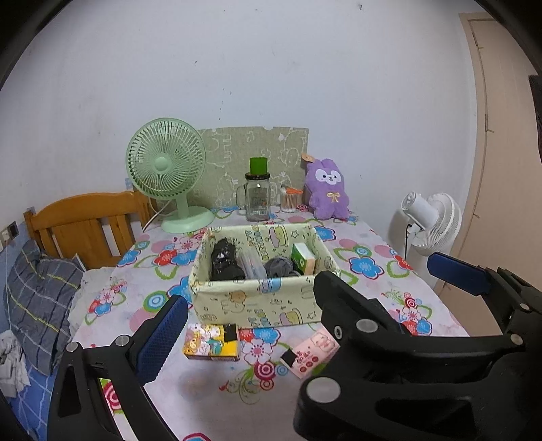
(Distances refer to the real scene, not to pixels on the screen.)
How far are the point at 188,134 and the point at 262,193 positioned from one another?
0.878 ft

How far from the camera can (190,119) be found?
1.872ft

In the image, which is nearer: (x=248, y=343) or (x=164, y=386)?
(x=164, y=386)

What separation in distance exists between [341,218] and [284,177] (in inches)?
9.63

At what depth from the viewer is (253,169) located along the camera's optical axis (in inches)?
22.21

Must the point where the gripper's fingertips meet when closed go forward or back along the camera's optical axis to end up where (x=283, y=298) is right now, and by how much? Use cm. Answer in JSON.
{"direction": "forward", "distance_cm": 12.8}

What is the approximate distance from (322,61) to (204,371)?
88.4 centimetres

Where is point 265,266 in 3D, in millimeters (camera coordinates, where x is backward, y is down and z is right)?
(-325, 46, -12)

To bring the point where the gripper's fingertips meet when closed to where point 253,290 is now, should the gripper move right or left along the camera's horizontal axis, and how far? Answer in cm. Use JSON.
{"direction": "left", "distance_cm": 2.3}

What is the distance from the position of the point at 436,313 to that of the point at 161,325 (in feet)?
1.378

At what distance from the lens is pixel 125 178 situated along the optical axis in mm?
609

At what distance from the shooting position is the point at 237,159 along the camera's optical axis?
66.4cm

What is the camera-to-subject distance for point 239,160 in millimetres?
666

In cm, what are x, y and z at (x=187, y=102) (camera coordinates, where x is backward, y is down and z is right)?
(-53.9, -44.3, -28.1)

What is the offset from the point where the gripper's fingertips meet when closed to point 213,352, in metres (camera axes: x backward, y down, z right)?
(-0.096, 0.110, -0.075)

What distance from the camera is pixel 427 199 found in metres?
0.732

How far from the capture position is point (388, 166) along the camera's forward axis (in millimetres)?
740

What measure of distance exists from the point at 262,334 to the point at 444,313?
341 mm

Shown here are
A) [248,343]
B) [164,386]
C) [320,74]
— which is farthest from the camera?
[320,74]

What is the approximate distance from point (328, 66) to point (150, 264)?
0.821 metres

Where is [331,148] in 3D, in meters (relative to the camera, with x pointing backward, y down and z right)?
(-0.684, -0.321, 0.210)

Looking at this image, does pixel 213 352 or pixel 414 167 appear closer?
pixel 213 352

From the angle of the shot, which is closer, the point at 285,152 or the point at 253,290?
the point at 253,290

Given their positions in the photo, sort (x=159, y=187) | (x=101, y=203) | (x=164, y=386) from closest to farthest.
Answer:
(x=164, y=386)
(x=159, y=187)
(x=101, y=203)

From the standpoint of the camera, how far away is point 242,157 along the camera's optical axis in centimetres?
66.4

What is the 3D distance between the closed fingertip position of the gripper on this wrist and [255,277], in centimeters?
16.9

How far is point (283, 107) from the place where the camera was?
597 mm
